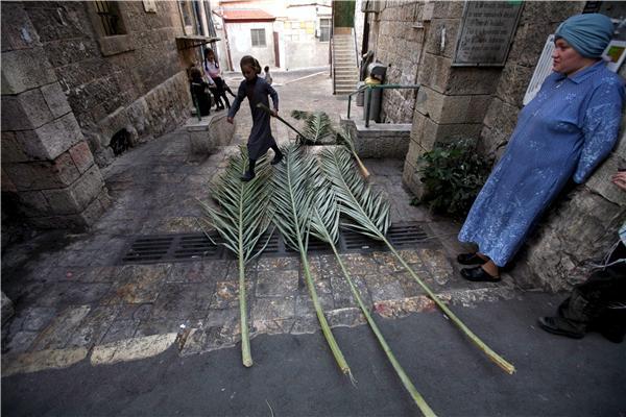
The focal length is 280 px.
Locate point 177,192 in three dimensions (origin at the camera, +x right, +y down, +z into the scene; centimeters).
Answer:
(-185, -22, 382)

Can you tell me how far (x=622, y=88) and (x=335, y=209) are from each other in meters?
2.19

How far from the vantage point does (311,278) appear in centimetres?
226

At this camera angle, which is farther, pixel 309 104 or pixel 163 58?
pixel 309 104

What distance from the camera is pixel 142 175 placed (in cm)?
426

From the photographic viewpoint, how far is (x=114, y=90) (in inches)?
210

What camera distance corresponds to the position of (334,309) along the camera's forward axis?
2.18 metres

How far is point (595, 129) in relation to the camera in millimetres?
1692

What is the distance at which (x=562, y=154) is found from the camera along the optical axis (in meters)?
1.82

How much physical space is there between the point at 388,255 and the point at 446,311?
2.82ft

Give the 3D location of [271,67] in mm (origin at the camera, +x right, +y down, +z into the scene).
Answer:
(-3212, -11018, 21750)

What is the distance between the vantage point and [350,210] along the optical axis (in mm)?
3041

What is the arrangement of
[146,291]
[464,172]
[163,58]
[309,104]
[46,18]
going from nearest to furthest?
[146,291]
[464,172]
[46,18]
[163,58]
[309,104]

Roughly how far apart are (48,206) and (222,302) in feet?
7.61

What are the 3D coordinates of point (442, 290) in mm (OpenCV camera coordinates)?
(1094, 690, 2350)

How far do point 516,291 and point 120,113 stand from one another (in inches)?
264

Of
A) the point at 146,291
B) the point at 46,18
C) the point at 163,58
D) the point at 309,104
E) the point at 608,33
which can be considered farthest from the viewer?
the point at 309,104

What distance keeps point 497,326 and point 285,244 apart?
6.24ft

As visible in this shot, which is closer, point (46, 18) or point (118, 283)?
point (118, 283)

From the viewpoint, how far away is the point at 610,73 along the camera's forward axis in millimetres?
1613

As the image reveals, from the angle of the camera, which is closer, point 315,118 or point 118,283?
point 118,283

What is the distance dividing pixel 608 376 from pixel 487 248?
1.03 m

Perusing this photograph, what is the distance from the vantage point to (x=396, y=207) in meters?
3.50
